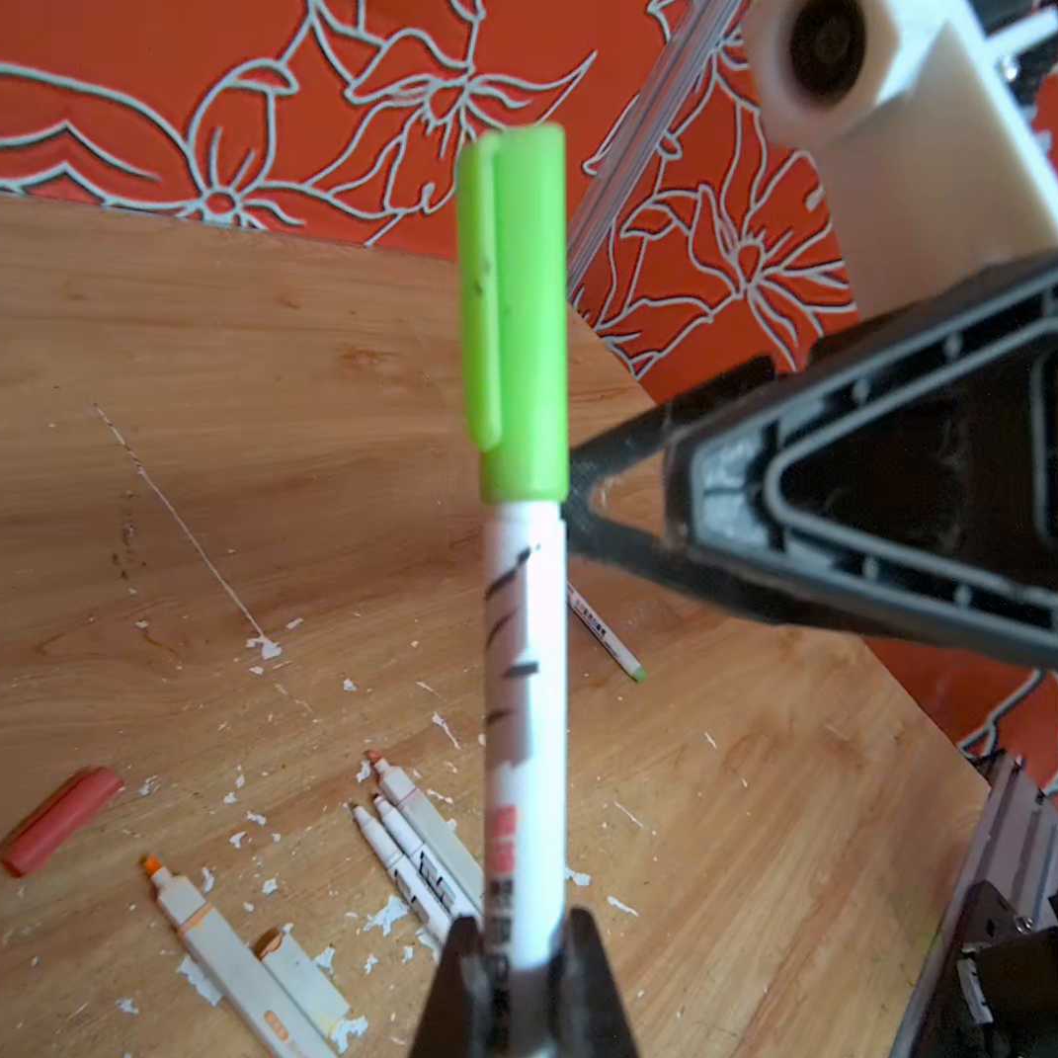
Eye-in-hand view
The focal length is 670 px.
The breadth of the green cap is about 1.2 cm.
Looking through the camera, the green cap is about 7.5 cm away.
